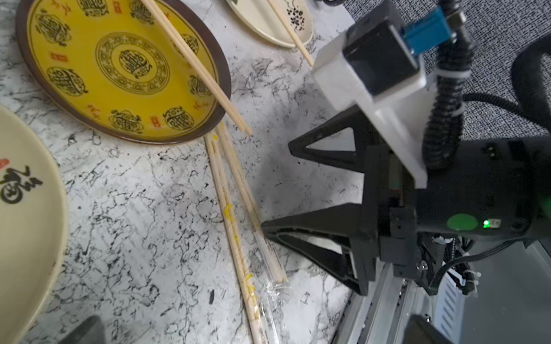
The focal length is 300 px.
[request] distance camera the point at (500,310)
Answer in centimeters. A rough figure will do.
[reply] 44
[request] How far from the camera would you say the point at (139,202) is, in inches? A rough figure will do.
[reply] 7
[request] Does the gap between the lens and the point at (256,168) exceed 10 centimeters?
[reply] yep
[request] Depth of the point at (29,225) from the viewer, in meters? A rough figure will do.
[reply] 0.14
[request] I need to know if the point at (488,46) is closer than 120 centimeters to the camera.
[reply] yep
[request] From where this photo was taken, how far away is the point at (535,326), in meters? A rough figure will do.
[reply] 0.49
